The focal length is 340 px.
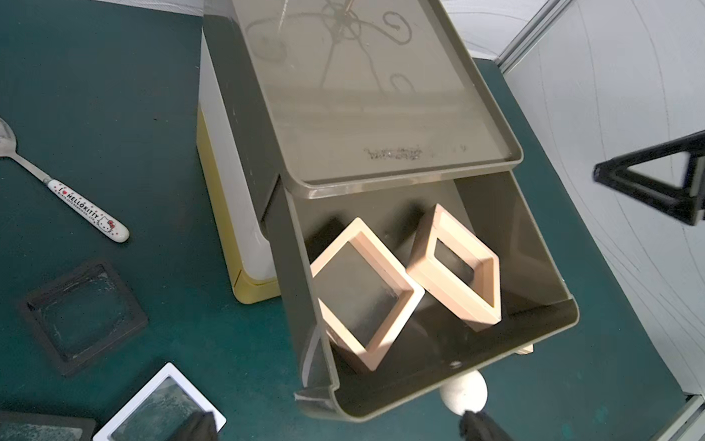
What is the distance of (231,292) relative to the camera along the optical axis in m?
0.333

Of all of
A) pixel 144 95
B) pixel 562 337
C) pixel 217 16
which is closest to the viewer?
pixel 217 16

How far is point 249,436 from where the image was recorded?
28.6 centimetres

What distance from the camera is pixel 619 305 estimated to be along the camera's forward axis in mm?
610

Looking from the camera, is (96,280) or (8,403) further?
(96,280)

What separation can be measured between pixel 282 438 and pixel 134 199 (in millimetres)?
262

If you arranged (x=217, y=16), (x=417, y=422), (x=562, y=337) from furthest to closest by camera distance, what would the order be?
1. (x=562, y=337)
2. (x=417, y=422)
3. (x=217, y=16)

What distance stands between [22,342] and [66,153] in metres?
0.171

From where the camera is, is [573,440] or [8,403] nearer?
[8,403]

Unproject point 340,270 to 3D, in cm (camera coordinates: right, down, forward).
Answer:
(-0.9, 3.1, 22.3)

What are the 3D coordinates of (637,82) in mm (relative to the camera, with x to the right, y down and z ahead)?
(512, -229, 641)

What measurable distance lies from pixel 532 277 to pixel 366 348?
0.143m

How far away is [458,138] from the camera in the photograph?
246 millimetres

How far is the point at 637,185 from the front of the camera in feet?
0.970

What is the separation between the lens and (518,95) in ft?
2.704

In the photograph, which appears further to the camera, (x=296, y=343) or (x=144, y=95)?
(x=144, y=95)

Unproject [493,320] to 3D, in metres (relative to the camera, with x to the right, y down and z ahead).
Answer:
(0.097, 0.065, 0.233)

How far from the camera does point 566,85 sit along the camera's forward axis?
29.04 inches

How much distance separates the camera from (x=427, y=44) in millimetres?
282

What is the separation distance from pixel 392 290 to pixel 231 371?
0.180m

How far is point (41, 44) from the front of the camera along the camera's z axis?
365mm

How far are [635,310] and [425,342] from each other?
64.9 centimetres

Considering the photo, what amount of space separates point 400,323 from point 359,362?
3.5 centimetres
